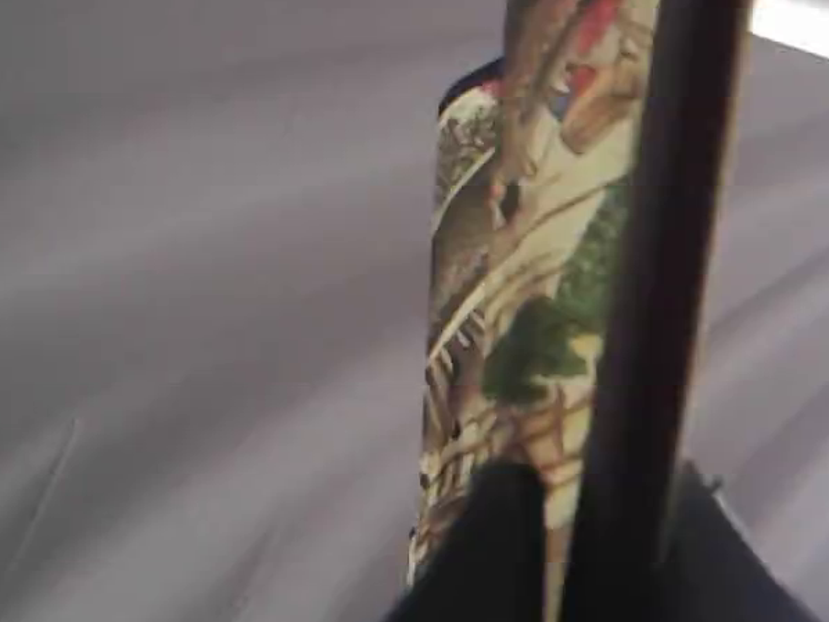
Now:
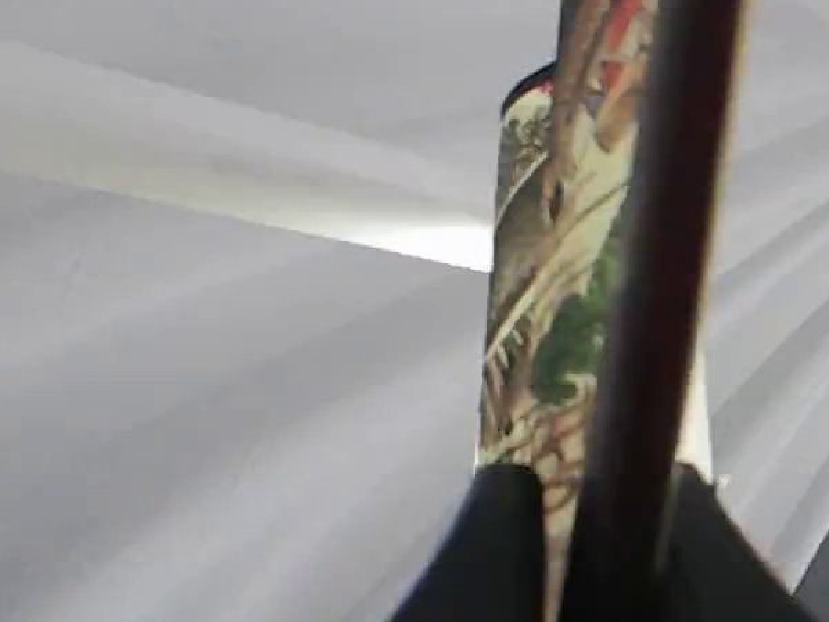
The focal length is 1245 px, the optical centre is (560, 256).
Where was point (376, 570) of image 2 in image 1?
hidden
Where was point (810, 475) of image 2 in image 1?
out of view
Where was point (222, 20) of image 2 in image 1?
out of view
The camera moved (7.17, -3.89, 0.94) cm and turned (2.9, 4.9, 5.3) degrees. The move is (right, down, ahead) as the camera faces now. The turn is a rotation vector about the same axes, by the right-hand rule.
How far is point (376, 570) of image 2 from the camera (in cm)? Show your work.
Same point in image 1: hidden, so can't triangulate
Estimated depth: about 128.0 cm
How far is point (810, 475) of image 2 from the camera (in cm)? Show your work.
Same point in image 1: out of view, so can't triangulate
Estimated depth: about 131.2 cm
